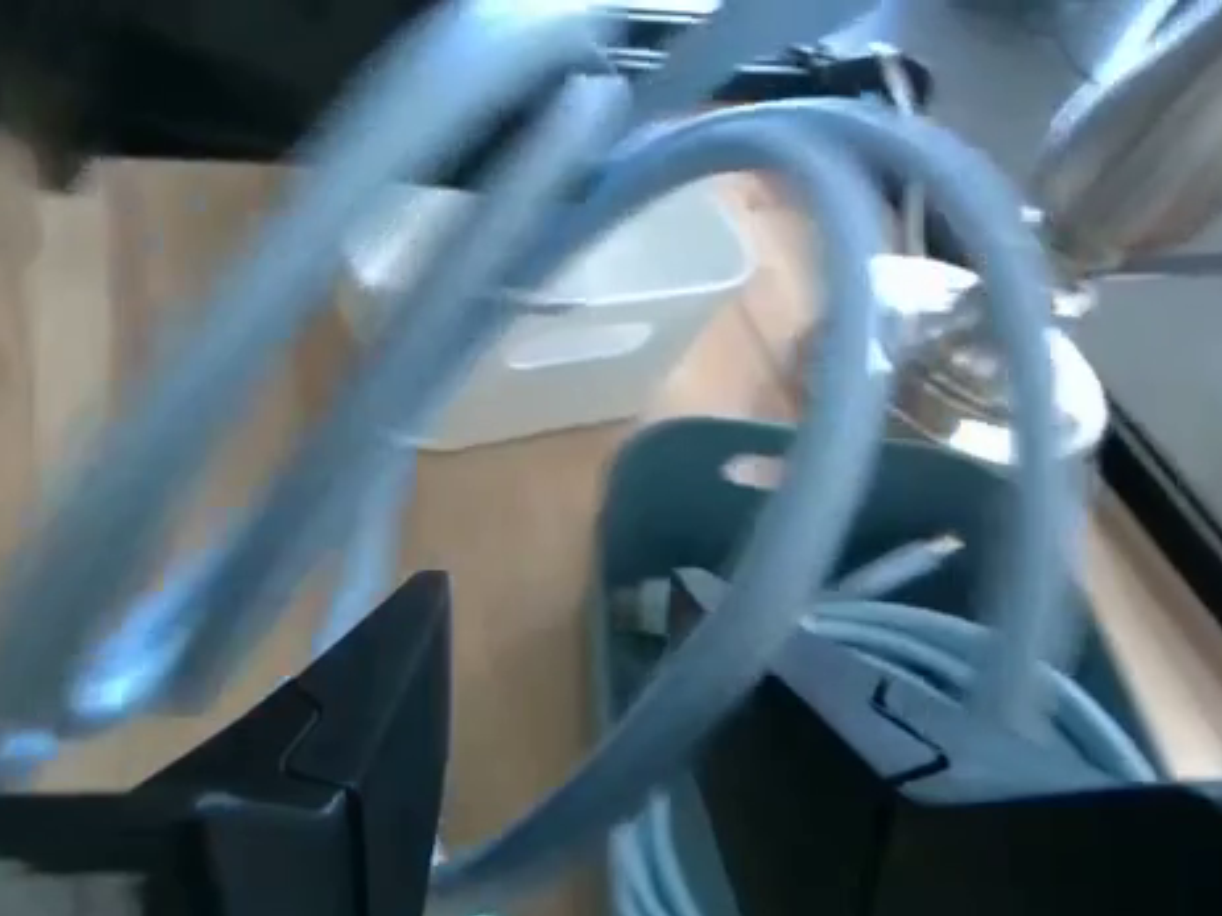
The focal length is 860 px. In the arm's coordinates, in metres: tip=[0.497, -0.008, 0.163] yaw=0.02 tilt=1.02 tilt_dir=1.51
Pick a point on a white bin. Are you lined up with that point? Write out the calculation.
White bin: at (603, 331)
Where the gripper would land if lowered vertically: (454, 899)
Error right in the image ≈ 0.040 m
Error up in the image ≈ 0.166 m
Image right, in the arm's axes = (cos(yaw), sin(yaw)) = (cos(0.02), sin(0.02)) = (1.000, 0.020)
Image up, in the arm's axes = (-sin(yaw), cos(yaw)) = (-0.020, 1.000)
Move = error right · image right + error up · image up = 0.040 · (1.000, 0.020) + 0.166 · (-0.020, 1.000) = (0.037, 0.167) m
New position = tip + move = (0.497, -0.008) + (0.037, 0.167) = (0.534, 0.159) m
Distance to move = √(0.037² + 0.167²) = 0.171 m
Lined up (within 0.02 m)? 0.171 ≥ 0.02, so no
